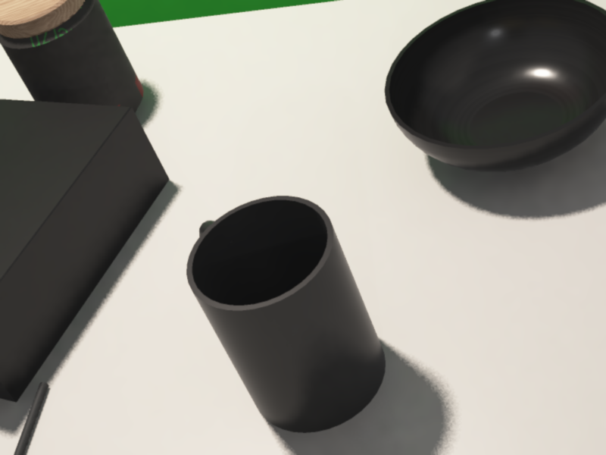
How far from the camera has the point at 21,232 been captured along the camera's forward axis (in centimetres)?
68.0

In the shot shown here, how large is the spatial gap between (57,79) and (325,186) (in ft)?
0.71

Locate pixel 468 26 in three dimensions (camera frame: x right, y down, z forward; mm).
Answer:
(108, -131, 740)

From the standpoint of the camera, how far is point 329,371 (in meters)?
0.57

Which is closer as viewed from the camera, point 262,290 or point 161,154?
point 262,290

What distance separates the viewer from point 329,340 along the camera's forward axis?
555 millimetres

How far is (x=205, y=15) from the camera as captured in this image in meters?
1.17

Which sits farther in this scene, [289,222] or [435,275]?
[435,275]

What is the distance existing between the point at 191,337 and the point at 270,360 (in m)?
0.13

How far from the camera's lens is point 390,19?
0.84m

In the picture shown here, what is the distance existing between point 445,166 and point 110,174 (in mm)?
214

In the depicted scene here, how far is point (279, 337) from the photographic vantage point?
0.54 metres

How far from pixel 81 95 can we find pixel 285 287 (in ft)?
0.90

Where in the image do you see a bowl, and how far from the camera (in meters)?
(502,83), 0.740 meters

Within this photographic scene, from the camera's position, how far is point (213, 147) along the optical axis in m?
0.80

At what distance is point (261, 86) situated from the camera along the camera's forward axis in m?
0.83

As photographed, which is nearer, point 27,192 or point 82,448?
point 82,448

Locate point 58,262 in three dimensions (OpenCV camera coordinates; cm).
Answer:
(-15.0, 2.1, 69.5)
